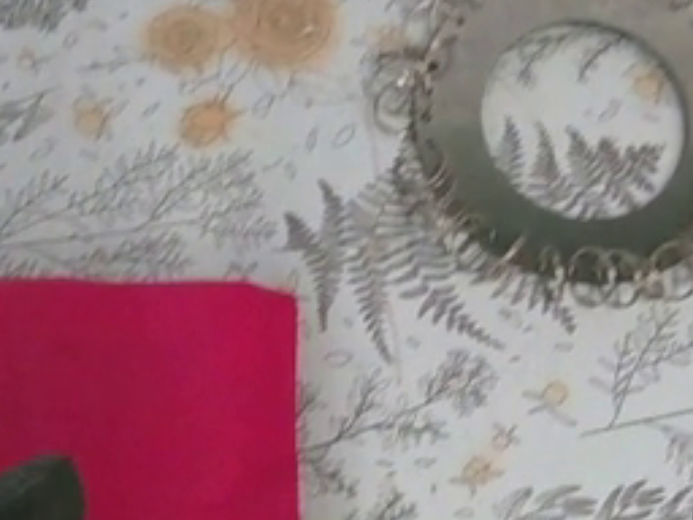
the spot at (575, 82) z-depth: 17.4 inches
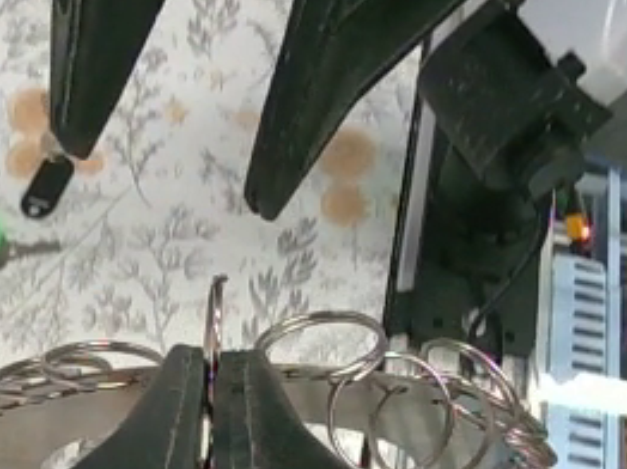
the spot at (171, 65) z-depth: 24.9 inches
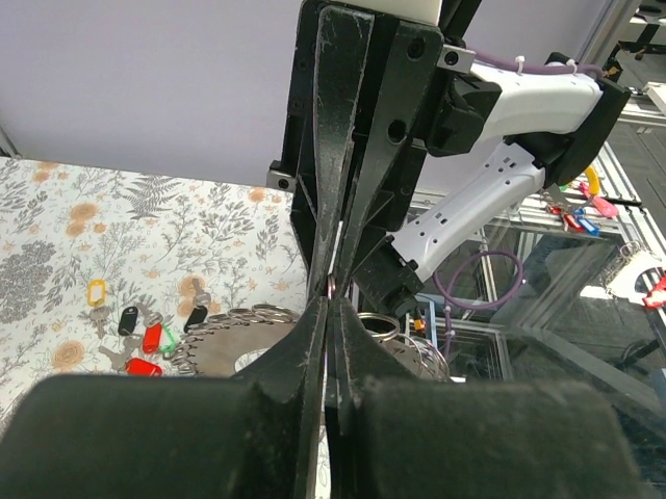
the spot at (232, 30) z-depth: 24.3 inches
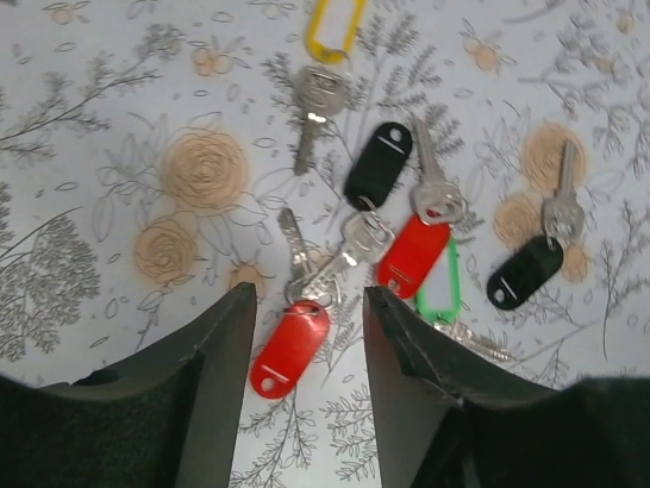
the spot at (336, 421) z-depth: 8.7 inches
